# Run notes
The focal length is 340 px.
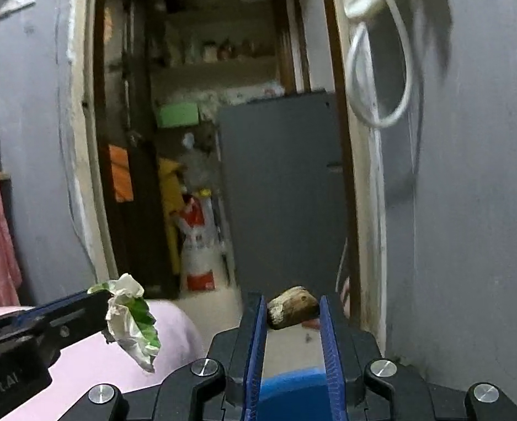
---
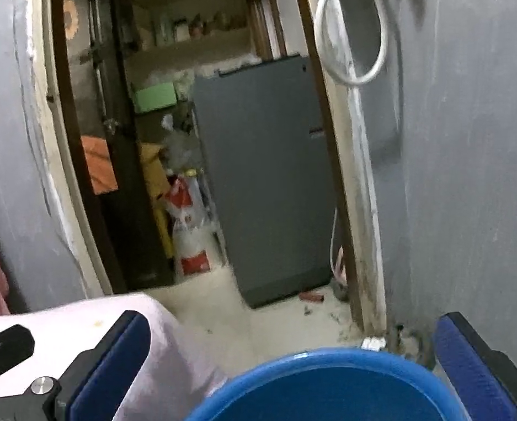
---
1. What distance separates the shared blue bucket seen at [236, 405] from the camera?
Approx. 326 mm.
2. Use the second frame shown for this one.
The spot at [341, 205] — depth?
Approx. 909 mm.
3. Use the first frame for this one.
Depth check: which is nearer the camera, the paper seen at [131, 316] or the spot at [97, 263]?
The paper seen at [131, 316].
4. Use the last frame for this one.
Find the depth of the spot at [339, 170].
Approx. 849 mm.
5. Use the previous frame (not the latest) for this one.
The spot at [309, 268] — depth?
Approx. 1236 mm.
